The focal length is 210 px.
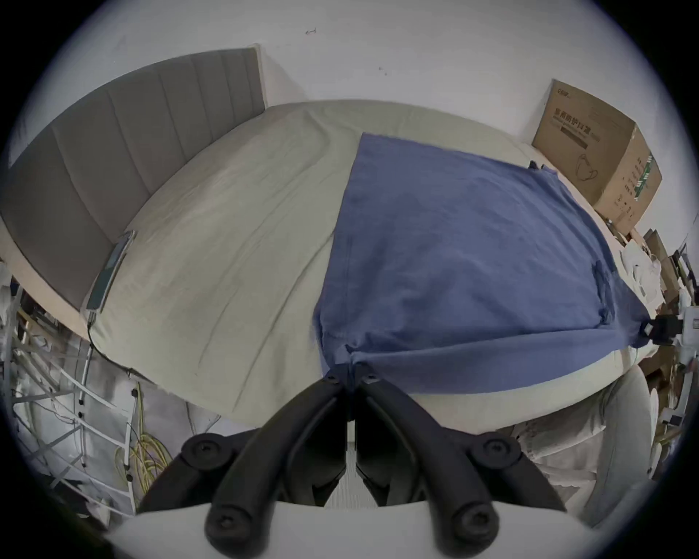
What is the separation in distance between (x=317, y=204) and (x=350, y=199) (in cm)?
4.4

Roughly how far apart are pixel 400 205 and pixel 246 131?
617 mm

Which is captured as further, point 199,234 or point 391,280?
point 199,234

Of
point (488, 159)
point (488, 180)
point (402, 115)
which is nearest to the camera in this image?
point (488, 180)

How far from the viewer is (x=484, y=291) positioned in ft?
0.60

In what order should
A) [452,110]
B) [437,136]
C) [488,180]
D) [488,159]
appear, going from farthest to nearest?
1. [452,110]
2. [437,136]
3. [488,159]
4. [488,180]

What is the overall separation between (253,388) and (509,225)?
373mm

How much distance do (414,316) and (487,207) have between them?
23.4 cm

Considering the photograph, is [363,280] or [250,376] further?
[363,280]

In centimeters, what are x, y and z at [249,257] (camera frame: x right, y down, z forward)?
(-11.4, -2.7, 21.7)

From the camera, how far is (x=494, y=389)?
5.43 inches

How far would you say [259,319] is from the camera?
0.18 m

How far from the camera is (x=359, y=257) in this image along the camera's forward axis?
0.695 ft

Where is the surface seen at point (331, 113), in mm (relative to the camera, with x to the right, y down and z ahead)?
(-65, -579, 564)

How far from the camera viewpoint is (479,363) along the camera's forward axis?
0.474 ft

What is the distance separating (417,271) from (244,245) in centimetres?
19.9

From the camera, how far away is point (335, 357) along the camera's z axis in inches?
6.19

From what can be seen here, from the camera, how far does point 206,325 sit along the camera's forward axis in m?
0.17

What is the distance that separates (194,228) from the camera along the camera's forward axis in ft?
0.82

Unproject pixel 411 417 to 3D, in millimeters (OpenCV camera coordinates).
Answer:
(22, 49, 61)

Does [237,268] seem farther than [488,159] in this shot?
No

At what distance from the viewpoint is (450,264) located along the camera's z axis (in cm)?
20.2

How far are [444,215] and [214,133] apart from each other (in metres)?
0.75
